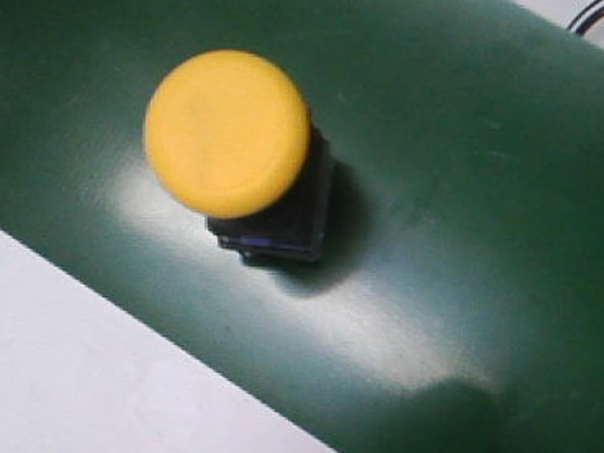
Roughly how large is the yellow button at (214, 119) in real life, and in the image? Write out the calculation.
Physical size ≈ 3.7 cm
Opposite edges: (169, 74), (286, 191)
Size in the image = √((286 − 169)² + (191 − 74)²) = 165 px
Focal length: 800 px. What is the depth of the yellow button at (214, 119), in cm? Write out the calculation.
Distance from the camera = focal length × physical size / size in the image = 800 × 3.7 / 165 = 17.9 cm
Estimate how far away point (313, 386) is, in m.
0.25
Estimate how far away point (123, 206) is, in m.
0.26
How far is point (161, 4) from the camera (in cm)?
26.7
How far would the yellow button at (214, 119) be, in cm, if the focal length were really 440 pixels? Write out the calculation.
Distance from the camera = focal length × physical size / size in the image = 440 × 3.7 / 165 = 9.9 cm
